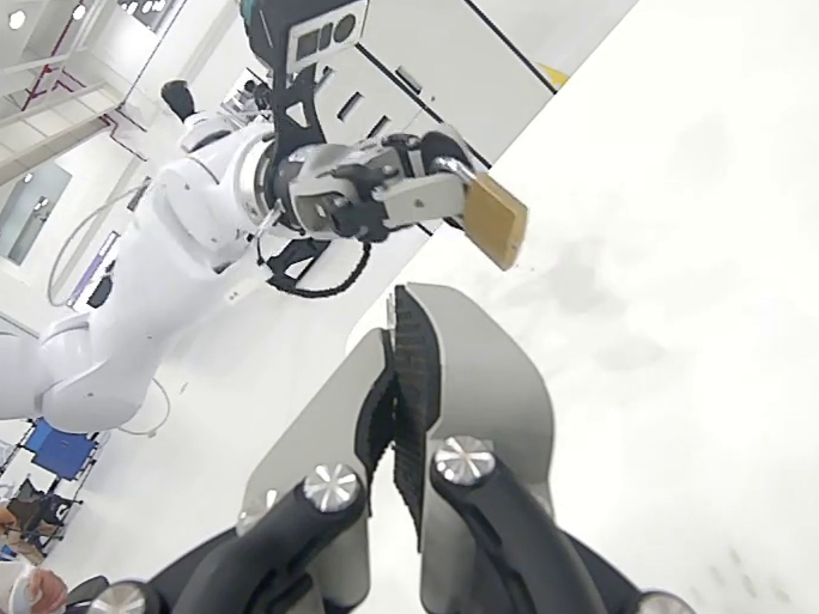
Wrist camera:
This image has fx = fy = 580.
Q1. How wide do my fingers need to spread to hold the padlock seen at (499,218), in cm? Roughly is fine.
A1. 4 centimeters

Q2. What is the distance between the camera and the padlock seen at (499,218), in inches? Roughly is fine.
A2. 11 inches

